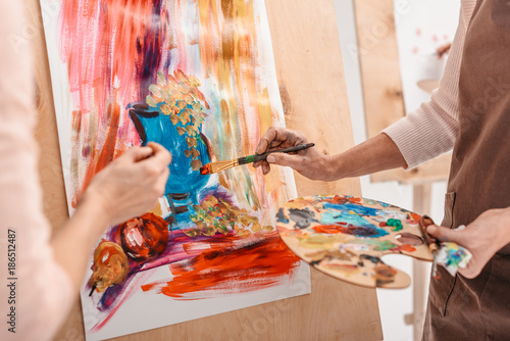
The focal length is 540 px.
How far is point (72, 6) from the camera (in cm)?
93.4
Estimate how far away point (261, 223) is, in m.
1.04
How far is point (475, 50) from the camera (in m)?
0.88
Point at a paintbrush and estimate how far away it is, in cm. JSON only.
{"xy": [248, 159], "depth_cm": 98.1}
